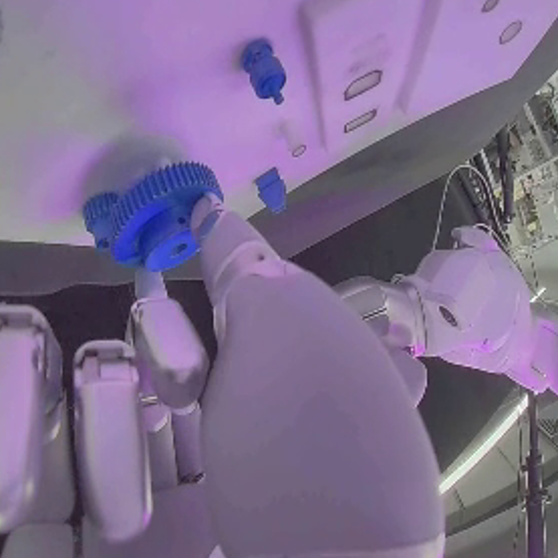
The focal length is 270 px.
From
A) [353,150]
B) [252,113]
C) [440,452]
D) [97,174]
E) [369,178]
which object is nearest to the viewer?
[97,174]

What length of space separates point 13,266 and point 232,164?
15.7 centimetres

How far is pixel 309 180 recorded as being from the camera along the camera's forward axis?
26.9 centimetres

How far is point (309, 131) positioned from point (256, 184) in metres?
0.052

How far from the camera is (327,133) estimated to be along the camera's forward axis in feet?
0.584

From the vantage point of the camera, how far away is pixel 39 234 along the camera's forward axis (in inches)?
4.51

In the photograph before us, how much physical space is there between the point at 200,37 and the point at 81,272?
18.4 centimetres

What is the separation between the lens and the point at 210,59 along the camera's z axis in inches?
3.69

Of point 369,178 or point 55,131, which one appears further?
point 369,178

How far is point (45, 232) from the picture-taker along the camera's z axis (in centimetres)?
11.7

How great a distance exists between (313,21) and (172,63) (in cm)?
5.5

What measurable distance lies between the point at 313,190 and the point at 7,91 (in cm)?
27.8

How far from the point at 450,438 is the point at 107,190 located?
1.484m

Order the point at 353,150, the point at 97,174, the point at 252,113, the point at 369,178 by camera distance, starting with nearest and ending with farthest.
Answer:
the point at 97,174 < the point at 252,113 < the point at 353,150 < the point at 369,178

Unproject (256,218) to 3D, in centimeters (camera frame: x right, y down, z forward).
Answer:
(-2.3, -5.2, 29.4)

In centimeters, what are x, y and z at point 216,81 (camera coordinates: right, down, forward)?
(-2.4, -6.9, 10.6)

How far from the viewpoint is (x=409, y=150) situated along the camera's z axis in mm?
310

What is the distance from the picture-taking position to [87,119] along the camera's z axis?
0.269 feet

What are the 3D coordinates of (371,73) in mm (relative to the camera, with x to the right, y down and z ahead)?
(54, -90, 135)

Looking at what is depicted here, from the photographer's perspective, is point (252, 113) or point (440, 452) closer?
point (252, 113)

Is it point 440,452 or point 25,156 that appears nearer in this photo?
point 25,156

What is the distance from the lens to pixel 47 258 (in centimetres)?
14.0

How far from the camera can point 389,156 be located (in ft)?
0.993
